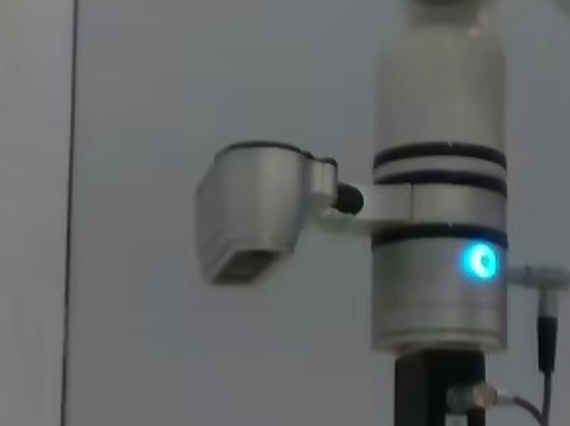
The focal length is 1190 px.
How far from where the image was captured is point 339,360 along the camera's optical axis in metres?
0.902

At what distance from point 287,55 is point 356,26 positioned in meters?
0.056

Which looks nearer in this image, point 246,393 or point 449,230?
point 449,230

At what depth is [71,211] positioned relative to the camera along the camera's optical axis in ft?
3.089

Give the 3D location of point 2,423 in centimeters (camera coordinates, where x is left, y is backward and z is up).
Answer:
(20.1, -85.4, -15.1)

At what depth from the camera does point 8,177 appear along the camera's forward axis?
844mm

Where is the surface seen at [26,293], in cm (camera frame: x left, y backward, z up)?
(18.9, -87.9, -5.9)

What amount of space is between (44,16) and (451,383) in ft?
1.706

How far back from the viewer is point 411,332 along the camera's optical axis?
1.577 feet

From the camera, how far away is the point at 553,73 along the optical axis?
865 millimetres

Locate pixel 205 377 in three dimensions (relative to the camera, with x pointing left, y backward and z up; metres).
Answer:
(0.062, -0.924, -0.128)

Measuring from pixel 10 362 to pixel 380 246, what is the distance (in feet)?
1.434

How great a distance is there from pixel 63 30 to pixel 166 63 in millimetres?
80

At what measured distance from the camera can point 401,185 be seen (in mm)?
499

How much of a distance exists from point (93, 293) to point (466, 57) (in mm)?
502

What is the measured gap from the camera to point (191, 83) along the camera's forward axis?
0.920 meters

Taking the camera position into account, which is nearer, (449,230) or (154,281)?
(449,230)

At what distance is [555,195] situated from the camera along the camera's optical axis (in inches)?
34.21

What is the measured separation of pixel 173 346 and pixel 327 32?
0.268 meters

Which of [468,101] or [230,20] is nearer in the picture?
[468,101]

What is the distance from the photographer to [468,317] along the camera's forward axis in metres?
0.480
